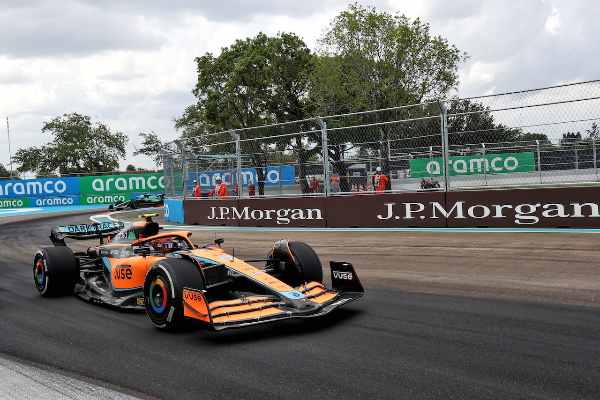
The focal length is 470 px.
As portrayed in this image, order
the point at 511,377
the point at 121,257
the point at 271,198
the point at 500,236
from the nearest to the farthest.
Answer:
1. the point at 511,377
2. the point at 121,257
3. the point at 500,236
4. the point at 271,198

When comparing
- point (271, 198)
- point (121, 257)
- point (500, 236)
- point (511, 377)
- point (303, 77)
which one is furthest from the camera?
point (303, 77)

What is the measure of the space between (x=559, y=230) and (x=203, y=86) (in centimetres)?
2632

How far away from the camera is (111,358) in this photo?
373 cm

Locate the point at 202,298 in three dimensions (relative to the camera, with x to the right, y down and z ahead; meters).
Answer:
(-0.83, 0.83, 3.99)

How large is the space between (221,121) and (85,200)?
1107 cm

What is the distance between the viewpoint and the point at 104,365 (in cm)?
359

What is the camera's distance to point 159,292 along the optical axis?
4363 mm

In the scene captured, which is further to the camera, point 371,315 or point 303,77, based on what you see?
point 303,77

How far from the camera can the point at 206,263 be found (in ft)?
16.0

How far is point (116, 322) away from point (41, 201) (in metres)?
31.8

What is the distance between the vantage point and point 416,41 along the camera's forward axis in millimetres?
20469

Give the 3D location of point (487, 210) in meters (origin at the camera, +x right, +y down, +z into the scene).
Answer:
(4.10, 0.23, 10.29)

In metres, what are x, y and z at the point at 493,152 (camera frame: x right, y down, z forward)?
(4.19, -1.02, 10.19)

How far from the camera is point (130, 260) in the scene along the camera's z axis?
5.37 m

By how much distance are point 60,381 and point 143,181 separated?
31.0 m

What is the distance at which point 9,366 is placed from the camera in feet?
12.2

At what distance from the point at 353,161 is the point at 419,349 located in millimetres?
8263

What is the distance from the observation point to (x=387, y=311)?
15.2 feet

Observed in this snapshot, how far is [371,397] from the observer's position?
2.84 metres

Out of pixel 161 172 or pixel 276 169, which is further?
pixel 161 172

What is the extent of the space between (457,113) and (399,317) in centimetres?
702

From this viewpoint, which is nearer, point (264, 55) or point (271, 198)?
point (271, 198)
